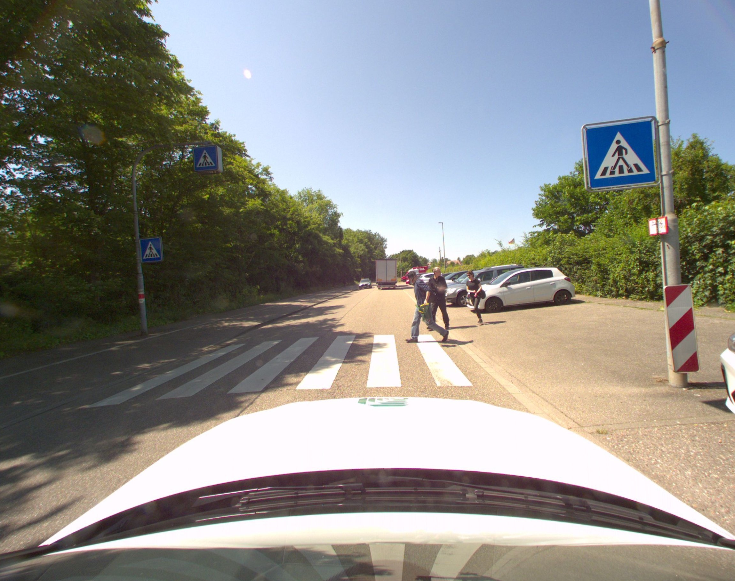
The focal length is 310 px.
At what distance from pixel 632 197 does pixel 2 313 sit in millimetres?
23845

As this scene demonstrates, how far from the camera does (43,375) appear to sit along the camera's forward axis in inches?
257

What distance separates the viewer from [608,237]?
57.4 feet

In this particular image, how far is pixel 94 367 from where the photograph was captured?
6997 mm

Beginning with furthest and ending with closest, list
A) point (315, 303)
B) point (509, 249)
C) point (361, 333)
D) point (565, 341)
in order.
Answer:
1. point (509, 249)
2. point (315, 303)
3. point (361, 333)
4. point (565, 341)

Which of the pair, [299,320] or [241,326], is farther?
[299,320]

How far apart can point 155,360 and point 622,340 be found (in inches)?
395

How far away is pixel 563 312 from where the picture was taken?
367 inches

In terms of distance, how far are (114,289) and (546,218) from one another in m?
27.4

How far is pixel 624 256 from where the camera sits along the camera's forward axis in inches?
395

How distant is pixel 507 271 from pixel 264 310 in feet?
42.2

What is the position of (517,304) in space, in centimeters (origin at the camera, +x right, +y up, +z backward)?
(547, -48, -1115)

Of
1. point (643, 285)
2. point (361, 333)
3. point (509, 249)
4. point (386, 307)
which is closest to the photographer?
point (361, 333)

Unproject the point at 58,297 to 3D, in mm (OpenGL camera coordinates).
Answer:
(-9676, -207, -10108)

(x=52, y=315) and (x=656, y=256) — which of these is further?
(x=52, y=315)

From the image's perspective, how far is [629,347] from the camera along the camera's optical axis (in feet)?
17.5

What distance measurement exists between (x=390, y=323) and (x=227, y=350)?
504 cm

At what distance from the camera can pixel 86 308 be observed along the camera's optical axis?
35.3 feet

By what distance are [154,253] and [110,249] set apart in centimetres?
520

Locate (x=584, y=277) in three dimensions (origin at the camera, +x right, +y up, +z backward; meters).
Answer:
(9.32, 0.57, -13.00)

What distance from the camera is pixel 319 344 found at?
752cm

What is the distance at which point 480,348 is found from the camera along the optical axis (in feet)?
21.5

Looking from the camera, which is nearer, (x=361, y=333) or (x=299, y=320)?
(x=361, y=333)
